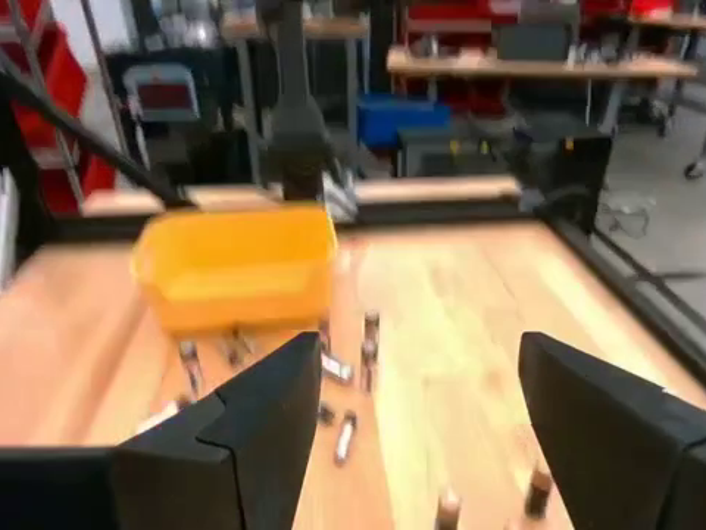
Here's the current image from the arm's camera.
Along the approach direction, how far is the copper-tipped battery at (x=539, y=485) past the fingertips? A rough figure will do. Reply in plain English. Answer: The fingertips would come level with the copper-tipped battery at (x=539, y=485) after a forward move of 15 cm.
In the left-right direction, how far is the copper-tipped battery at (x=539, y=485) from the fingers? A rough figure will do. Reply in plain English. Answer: The sideways correction needed to align the end effector with the copper-tipped battery at (x=539, y=485) is 10 cm right.
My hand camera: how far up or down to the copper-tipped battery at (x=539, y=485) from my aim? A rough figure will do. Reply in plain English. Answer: Measured in the wrist cam image, the copper-tipped battery at (x=539, y=485)'s vertical distance from the end effector's aim line is 20 cm down.
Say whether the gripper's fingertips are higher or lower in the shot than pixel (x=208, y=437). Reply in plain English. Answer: The gripper's fingertips are higher in the shot.
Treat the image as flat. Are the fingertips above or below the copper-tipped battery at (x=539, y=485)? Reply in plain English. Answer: In the image, the fingertips are above the copper-tipped battery at (x=539, y=485).
